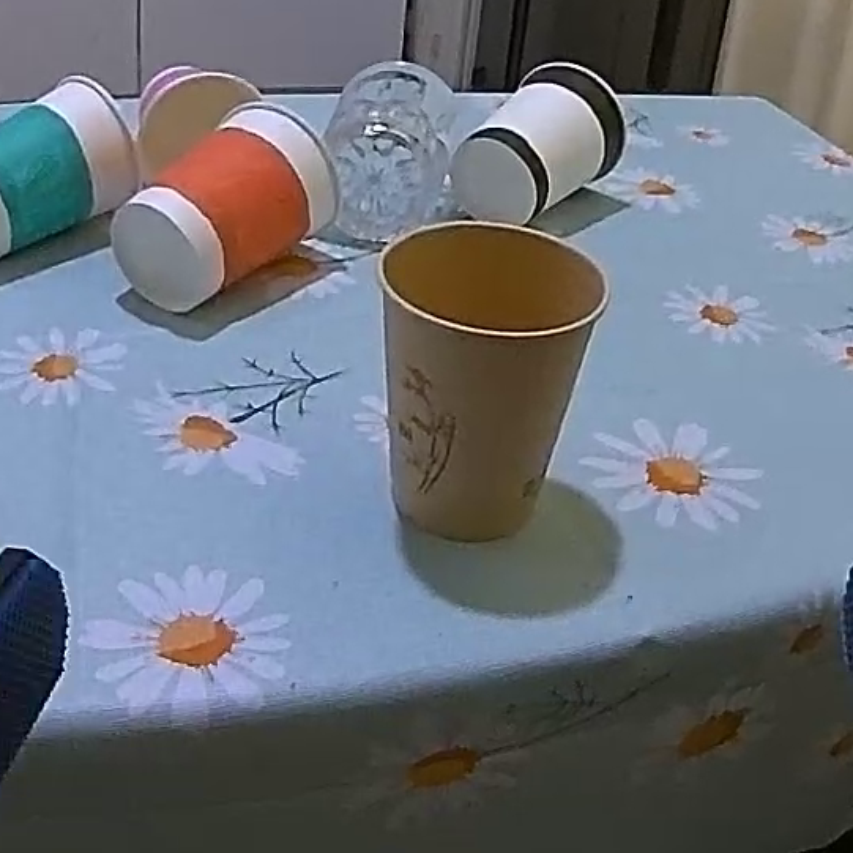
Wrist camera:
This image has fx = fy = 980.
Operator: If air were blown at the paper cup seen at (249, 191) from the outside inward toward the photo's middle, which way would the paper cup be pushed, right or left?
Robot: right
Operator: If the paper cup were pushed sideways toward the image's middle, would it go left or right?
Robot: right
